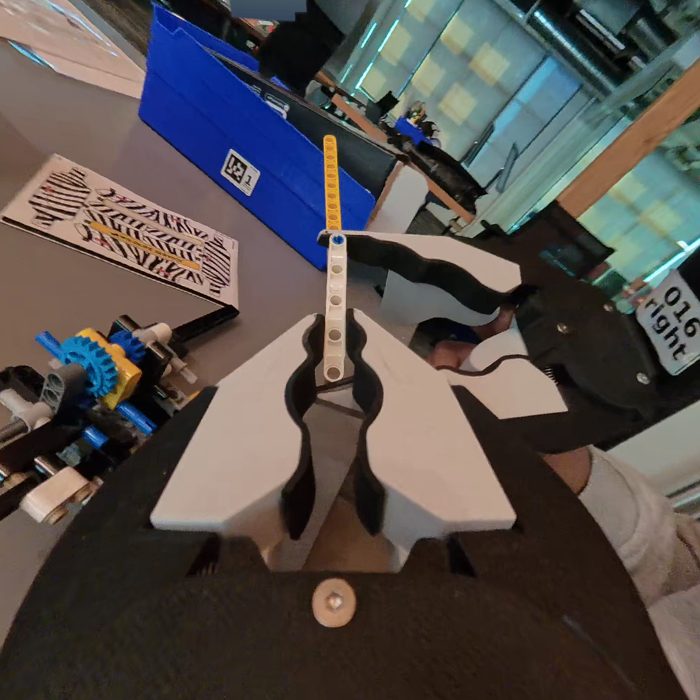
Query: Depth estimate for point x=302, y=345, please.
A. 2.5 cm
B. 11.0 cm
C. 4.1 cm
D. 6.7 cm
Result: B. 11.0 cm
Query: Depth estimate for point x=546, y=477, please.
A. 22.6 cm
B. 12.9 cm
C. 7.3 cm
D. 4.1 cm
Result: C. 7.3 cm
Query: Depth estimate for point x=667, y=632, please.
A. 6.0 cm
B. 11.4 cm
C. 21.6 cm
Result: C. 21.6 cm
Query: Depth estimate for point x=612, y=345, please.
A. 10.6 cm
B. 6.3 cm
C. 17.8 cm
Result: C. 17.8 cm
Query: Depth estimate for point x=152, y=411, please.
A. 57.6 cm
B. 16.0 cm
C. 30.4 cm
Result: B. 16.0 cm
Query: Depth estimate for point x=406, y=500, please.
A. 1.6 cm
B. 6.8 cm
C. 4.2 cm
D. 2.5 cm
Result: B. 6.8 cm
